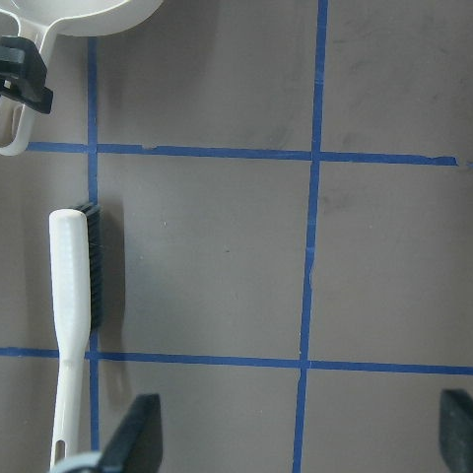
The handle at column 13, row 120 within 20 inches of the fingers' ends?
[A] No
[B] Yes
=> [B]
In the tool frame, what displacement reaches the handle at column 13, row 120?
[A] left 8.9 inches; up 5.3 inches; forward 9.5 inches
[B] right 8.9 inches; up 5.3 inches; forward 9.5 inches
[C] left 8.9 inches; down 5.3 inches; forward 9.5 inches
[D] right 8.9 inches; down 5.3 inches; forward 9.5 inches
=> [A]
